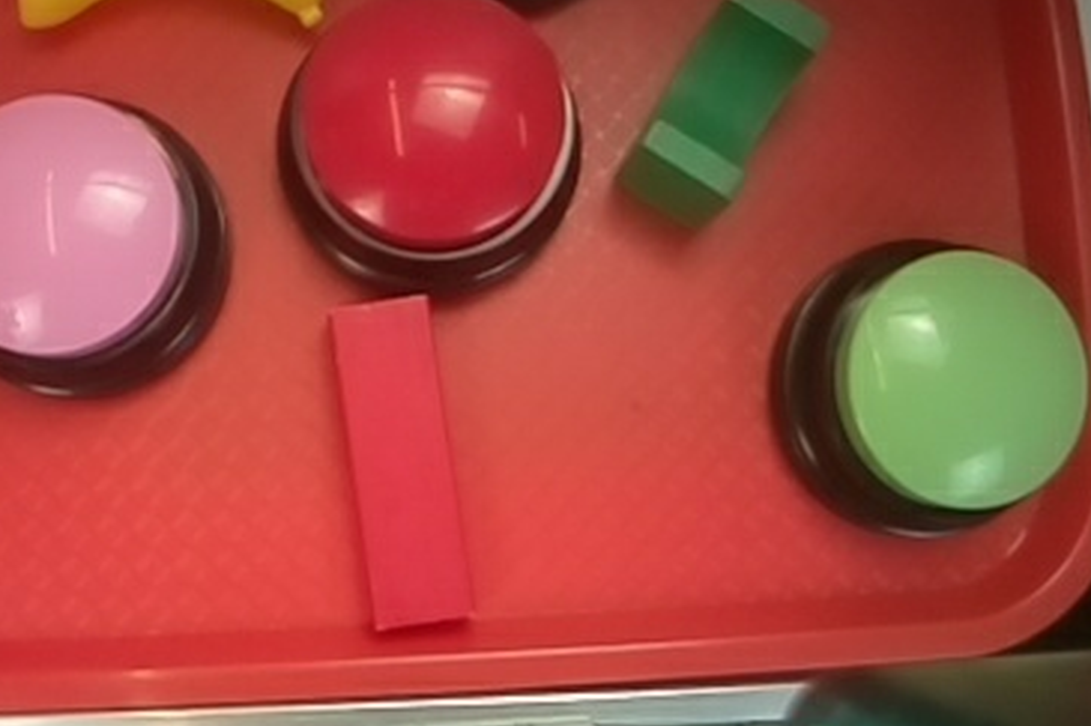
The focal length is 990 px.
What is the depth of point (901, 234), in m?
0.293
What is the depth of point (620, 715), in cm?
27.6
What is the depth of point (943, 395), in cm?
25.8
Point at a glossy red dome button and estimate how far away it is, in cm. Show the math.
Location: (434, 123)
Opposite edges: (300, 174), (560, 69)
Span in the image = √((560 − 300)² + (174 − 69)²) = 280 px
Real span ≈ 7.4 cm
Distance = focal length × real span / span in the image = 990 × 7.4 / 280 = 26.2 cm
